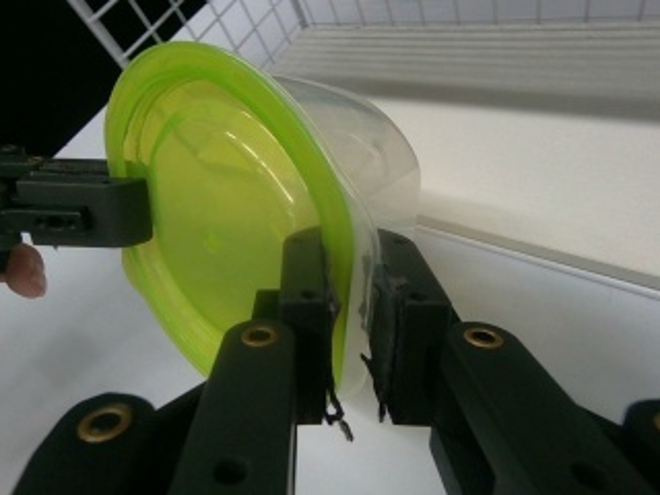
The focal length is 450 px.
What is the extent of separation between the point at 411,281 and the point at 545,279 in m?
0.146

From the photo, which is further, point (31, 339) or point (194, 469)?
point (31, 339)

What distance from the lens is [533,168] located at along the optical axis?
22.2 cm

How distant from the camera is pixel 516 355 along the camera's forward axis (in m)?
0.069

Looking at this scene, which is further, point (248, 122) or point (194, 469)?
point (248, 122)

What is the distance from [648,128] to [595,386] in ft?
0.399

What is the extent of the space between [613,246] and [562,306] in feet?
0.102

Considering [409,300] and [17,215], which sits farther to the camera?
[17,215]

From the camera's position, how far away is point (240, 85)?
0.322 feet

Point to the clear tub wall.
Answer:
[370, 145]

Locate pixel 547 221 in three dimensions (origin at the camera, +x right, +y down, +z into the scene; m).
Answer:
(0.095, -0.011, 0.204)

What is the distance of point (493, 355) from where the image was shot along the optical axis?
68 millimetres

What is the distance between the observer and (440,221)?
0.224 metres

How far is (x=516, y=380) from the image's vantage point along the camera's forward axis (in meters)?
0.063

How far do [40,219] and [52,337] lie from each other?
18.6cm

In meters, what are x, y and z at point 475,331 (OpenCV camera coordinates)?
(0.024, 0.014, 0.075)

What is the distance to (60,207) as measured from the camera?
141 millimetres

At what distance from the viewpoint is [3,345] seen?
30.1 cm
